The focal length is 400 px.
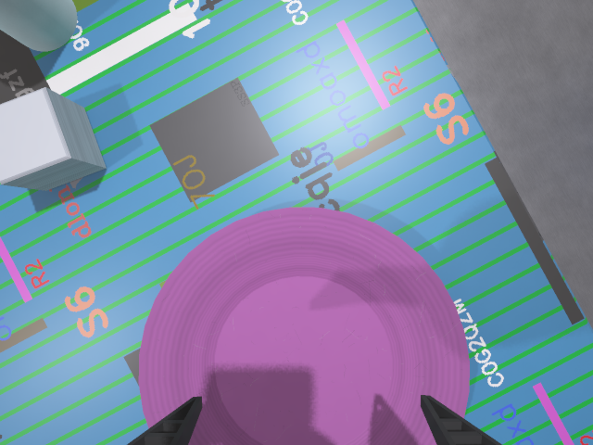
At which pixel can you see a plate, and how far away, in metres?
[304,336], 0.209 metres

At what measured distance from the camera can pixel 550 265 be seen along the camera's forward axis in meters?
0.21

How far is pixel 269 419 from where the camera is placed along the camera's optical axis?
0.21 m

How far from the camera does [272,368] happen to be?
0.687ft

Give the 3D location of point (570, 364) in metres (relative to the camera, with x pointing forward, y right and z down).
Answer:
(0.211, 0.144, 0.075)

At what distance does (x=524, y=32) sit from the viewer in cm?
86.4

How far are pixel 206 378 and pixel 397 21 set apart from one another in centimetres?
21.4

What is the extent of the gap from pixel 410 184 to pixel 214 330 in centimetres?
12.9

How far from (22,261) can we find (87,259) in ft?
0.12

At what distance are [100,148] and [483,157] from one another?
0.20m

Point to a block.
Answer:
[45, 142]

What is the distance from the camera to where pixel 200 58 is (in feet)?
0.71

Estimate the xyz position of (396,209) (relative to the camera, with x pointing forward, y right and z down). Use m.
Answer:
(0.213, 0.053, -0.007)

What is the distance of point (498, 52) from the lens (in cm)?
86.5

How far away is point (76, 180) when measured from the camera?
0.709 feet

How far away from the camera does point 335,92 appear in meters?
0.21
